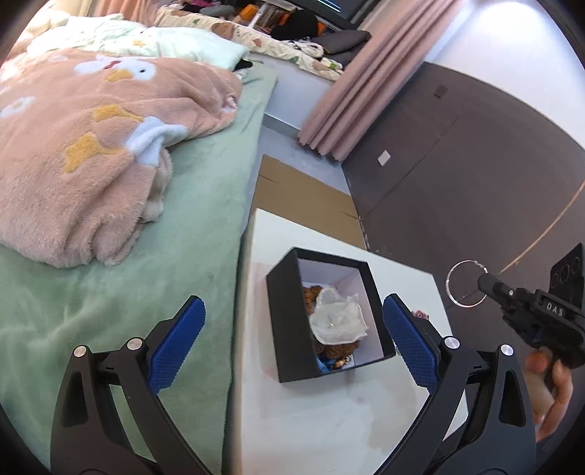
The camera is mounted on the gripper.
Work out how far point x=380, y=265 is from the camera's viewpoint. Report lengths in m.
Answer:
0.38 meters
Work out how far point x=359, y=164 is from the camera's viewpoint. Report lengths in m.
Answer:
1.60 meters
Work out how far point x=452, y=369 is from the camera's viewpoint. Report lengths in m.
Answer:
0.05 meters
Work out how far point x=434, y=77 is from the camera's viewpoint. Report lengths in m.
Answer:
1.01 meters
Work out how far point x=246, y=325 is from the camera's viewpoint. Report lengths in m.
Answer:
0.20 meters
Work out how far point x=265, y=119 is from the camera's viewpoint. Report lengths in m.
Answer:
1.58 meters
